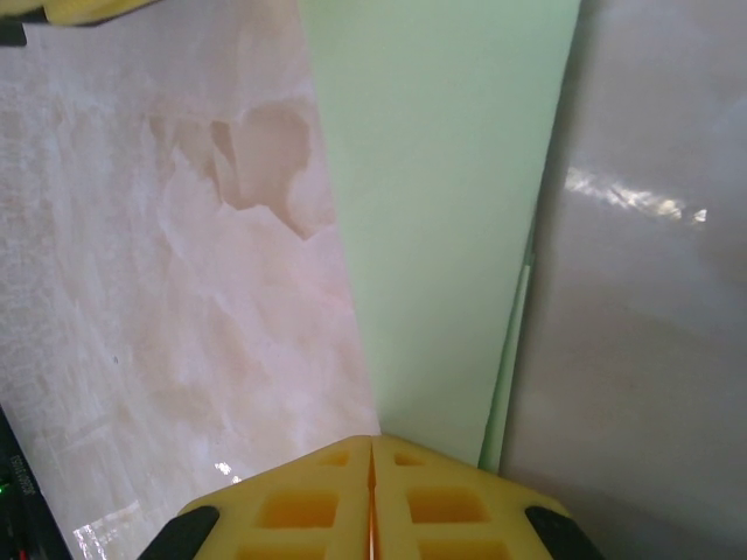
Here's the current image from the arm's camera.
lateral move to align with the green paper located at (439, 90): right 0.010 metres
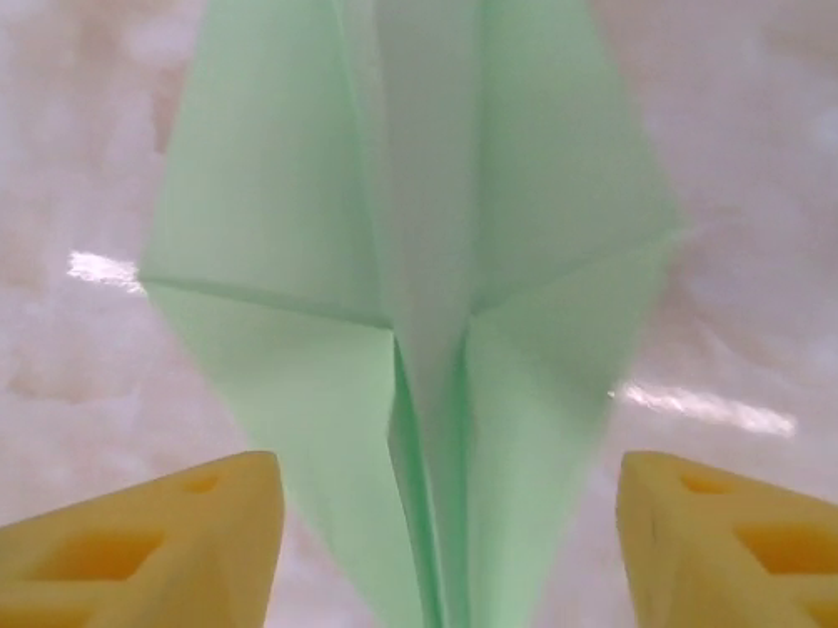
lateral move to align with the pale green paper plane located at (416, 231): left 0.007 metres
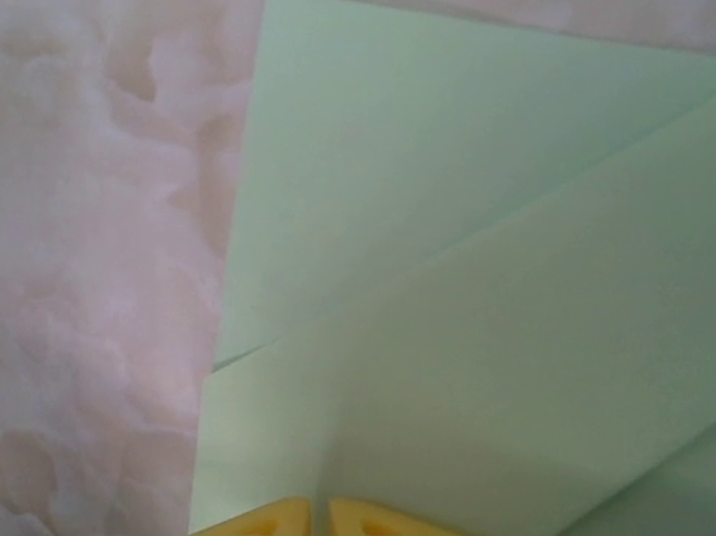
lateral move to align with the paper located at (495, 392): right 0.021 metres
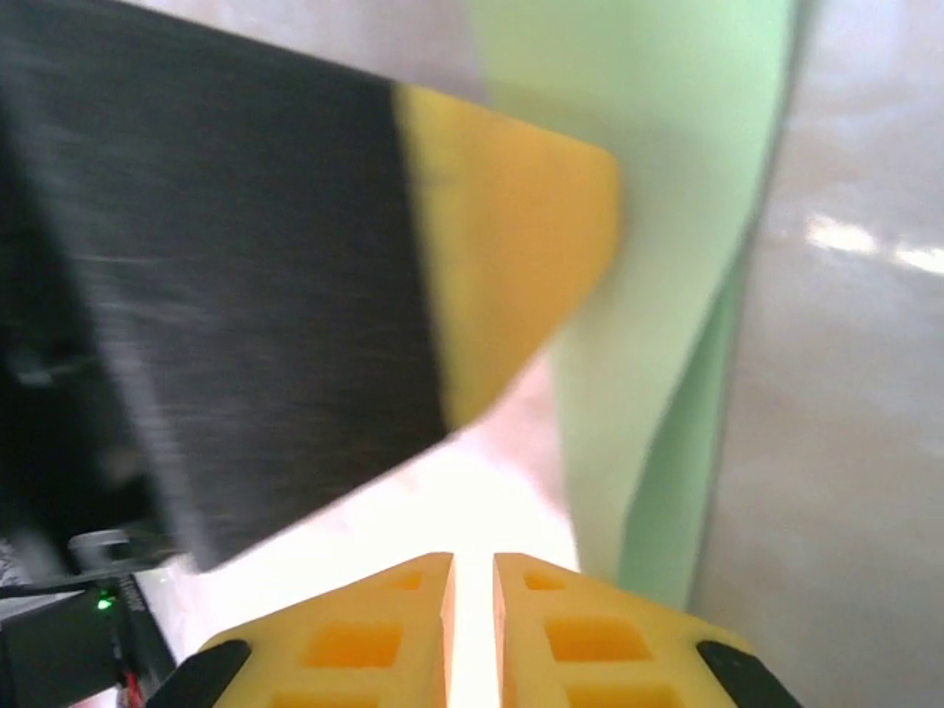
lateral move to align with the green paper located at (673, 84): right 0.028 metres
